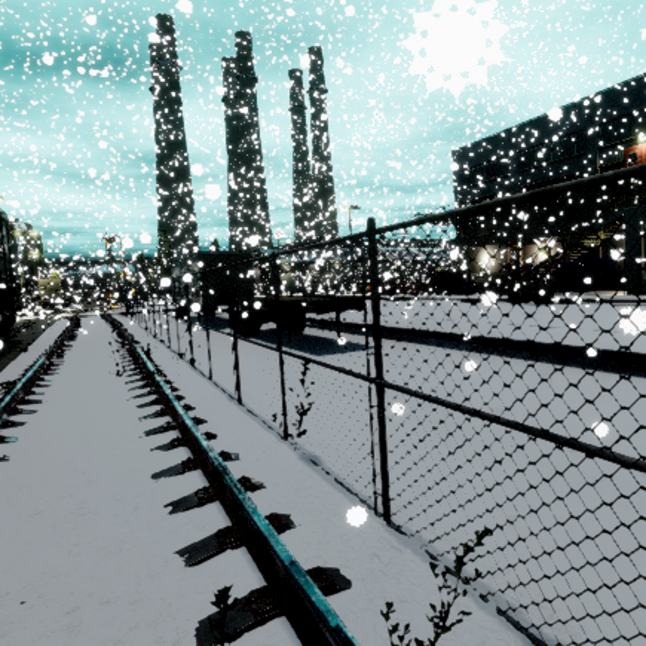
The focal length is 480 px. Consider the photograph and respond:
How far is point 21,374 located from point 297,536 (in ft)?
34.0

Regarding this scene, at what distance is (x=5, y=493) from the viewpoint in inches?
174

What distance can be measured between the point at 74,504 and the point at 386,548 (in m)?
2.61

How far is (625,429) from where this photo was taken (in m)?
5.80

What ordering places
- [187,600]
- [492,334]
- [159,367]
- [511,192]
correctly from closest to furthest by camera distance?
[187,600], [159,367], [492,334], [511,192]

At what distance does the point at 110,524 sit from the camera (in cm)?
367

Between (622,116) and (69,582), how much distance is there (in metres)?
41.1

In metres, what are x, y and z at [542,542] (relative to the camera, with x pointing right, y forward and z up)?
(1.43, 2.98, -1.42)

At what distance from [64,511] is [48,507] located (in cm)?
20

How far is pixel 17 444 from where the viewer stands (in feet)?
19.2

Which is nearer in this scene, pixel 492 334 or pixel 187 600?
pixel 187 600

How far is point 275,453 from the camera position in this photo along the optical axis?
4839 mm

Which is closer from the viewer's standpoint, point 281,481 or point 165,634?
point 165,634

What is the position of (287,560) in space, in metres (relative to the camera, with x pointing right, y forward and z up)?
(-0.17, 2.55, -1.25)

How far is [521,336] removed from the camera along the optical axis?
11696 mm

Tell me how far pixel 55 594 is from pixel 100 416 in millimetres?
4408

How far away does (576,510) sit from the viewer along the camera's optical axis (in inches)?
134

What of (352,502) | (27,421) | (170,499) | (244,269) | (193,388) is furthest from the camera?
(244,269)

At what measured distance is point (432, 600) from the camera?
96.0 inches

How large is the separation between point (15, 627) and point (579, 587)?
2.96 meters

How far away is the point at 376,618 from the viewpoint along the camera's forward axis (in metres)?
2.34

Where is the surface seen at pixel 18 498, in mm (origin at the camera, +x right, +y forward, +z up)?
(-2512, 4281, -1462)

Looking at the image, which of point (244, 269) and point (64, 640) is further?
point (244, 269)
